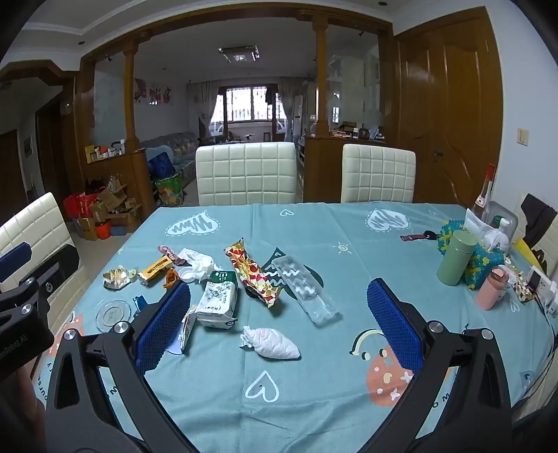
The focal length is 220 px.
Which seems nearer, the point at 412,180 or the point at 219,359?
the point at 219,359

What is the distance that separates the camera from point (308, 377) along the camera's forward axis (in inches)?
9.24

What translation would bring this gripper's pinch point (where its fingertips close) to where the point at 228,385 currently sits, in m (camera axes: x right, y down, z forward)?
(-0.067, 0.178, 0.092)

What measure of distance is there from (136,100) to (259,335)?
4.18m

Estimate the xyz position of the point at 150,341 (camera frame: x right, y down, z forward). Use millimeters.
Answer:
(-51, 47, 65)

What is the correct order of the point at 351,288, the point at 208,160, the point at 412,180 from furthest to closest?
the point at 412,180
the point at 208,160
the point at 351,288

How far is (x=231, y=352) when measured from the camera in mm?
270

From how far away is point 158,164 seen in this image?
2478 mm

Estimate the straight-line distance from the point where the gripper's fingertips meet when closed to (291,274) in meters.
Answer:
0.30

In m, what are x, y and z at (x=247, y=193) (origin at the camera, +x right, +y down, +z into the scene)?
(-0.122, -0.118, 0.840)

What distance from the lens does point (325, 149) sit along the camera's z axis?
1.94m

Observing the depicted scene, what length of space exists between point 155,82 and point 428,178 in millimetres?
4821

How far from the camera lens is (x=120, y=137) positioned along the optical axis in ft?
6.95

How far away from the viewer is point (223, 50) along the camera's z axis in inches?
110.46

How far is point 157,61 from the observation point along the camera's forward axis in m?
2.63

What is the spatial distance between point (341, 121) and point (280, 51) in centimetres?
232.3

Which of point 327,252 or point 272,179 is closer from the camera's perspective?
point 327,252

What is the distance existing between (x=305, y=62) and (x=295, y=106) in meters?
1.43

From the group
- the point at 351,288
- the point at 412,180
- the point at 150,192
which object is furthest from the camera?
the point at 150,192

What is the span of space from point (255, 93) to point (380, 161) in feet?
16.67

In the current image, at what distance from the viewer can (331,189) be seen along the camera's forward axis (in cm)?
210.0

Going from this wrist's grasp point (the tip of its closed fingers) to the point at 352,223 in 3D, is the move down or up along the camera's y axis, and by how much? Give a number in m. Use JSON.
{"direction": "up", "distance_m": 0.037}

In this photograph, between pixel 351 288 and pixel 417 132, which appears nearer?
pixel 351 288

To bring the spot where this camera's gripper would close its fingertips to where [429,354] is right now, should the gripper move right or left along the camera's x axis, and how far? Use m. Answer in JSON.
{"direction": "right", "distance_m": 0.052}

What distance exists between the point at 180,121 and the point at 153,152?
114.47 inches

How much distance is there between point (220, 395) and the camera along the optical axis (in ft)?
0.67

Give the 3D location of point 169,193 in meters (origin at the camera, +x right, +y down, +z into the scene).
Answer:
(-1.418, -0.389, 2.530)
